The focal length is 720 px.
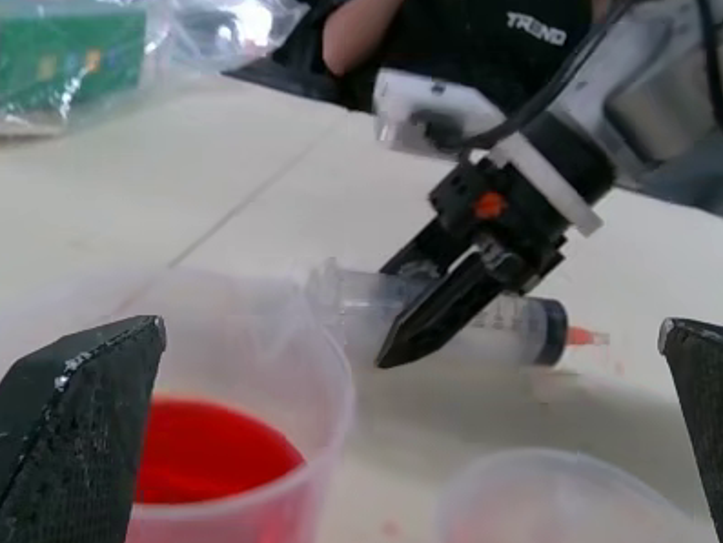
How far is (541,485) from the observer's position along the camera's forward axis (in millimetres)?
212

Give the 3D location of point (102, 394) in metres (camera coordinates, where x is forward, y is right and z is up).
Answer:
(0.078, -0.029, -0.014)

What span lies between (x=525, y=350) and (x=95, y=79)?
404 mm

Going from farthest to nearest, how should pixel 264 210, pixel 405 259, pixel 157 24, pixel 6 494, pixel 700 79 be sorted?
1. pixel 157 24
2. pixel 264 210
3. pixel 405 259
4. pixel 700 79
5. pixel 6 494

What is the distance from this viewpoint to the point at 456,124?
0.37 meters

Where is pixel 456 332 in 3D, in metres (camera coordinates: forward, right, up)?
(0.344, 0.045, -0.030)

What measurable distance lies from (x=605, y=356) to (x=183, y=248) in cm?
25.2

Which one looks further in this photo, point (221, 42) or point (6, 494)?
point (221, 42)

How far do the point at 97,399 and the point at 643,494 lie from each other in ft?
0.58

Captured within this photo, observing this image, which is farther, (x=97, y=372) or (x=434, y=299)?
(x=434, y=299)

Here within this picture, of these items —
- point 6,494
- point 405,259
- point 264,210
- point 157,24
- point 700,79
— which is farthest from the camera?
point 157,24

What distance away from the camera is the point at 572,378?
38.6cm

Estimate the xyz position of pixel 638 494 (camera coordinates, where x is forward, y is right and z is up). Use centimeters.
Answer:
(20.6, 8.0, -6.5)

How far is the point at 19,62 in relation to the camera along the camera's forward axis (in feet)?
1.62

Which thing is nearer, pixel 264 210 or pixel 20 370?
pixel 20 370

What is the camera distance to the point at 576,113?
31.9cm

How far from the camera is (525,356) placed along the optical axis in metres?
0.36

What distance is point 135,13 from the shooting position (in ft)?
1.94

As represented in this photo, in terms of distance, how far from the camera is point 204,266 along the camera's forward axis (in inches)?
16.00

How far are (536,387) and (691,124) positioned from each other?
0.15 m

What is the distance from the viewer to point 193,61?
67.1 cm

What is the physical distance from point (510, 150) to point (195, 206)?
23.1 centimetres

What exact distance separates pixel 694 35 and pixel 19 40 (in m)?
0.42
